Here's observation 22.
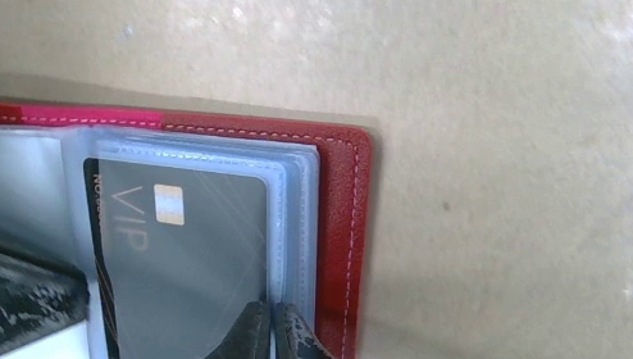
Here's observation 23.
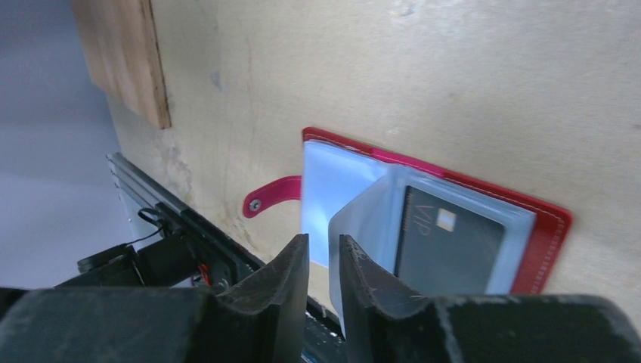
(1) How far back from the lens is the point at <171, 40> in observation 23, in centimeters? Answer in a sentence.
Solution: The scene depth at the point at <171, 40> in observation 23 is 31.5 cm.
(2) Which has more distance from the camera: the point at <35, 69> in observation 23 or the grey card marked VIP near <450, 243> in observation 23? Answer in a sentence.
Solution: Between the grey card marked VIP near <450, 243> in observation 23 and the point at <35, 69> in observation 23, the greater distance from the camera belongs to the point at <35, 69> in observation 23.
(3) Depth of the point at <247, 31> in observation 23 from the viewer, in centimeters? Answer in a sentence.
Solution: Relative to the camera, the point at <247, 31> in observation 23 sits at a depth of 23.5 cm.
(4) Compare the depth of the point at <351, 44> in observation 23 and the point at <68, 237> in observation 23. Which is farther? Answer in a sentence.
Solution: Of the point at <351, 44> in observation 23 and the point at <68, 237> in observation 23, the more distant from the viewpoint is the point at <68, 237> in observation 23.
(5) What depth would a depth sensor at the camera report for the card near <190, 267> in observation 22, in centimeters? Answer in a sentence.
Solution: The distance from the camera to the card near <190, 267> in observation 22 comes out to 15.3 cm.
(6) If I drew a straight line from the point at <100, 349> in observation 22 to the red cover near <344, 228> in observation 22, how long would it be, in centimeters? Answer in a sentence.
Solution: The actual distance between the point at <100, 349> in observation 22 and the red cover near <344, 228> in observation 22 is close to 8.6 cm.
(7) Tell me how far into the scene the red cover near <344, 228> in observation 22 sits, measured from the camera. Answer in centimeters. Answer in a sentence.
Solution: From where the picture was taken, the red cover near <344, 228> in observation 22 is about 14.8 cm away.
